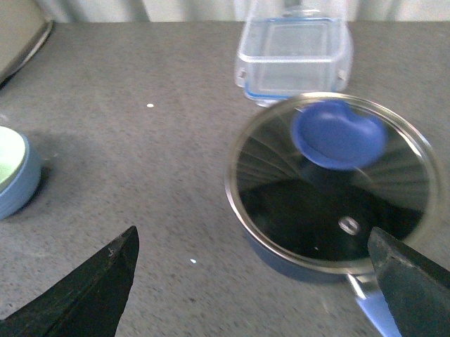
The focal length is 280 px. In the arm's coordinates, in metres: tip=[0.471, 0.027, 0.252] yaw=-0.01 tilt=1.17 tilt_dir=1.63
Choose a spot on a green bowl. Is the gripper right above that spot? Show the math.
Green bowl: pixel (11, 140)
Going straight down, the gripper lands at: (269, 323)
Gap right in the picture ≈ -0.317 m
Gap up in the picture ≈ 0.208 m
Picture right, in the arm's axes = (cos(yaw), sin(yaw)) = (cos(-0.01), sin(-0.01)) = (1.000, -0.010)
Picture up, in the arm's axes = (-sin(yaw), cos(yaw)) = (0.010, 1.000)
Move = gap right × picture right + gap up × picture up = -0.317 × (1.000, -0.010) + 0.208 × (0.010, 1.000) = (-0.315, 0.211) m
New position = tip + move = (0.471, 0.027) + (-0.315, 0.211) = (0.156, 0.238) m
Length of the move = √((-0.315)² + 0.211²) = 0.379 m
Lined up (within 0.02 m)? 0.379 ≥ 0.02, so no
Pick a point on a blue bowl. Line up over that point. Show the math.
Blue bowl: pixel (21, 189)
Going straight down, the gripper lands at: (269, 323)
Gap right in the picture ≈ -0.287 m
Gap up in the picture ≈ 0.142 m
Picture right, in the arm's axes = (cos(yaw), sin(yaw)) = (cos(-0.01), sin(-0.01)) = (1.000, -0.010)
Picture up, in the arm's axes = (-sin(yaw), cos(yaw)) = (0.010, 1.000)
Move = gap right × picture right + gap up × picture up = -0.287 × (1.000, -0.010) + 0.142 × (0.010, 1.000) = (-0.286, 0.145) m
New position = tip + move = (0.471, 0.027) + (-0.286, 0.145) = (0.185, 0.172) m
Length of the move = √((-0.286)² + 0.145²) = 0.321 m
Lined up to begin with (within 0.02 m)? 0.321 ≥ 0.02, so no
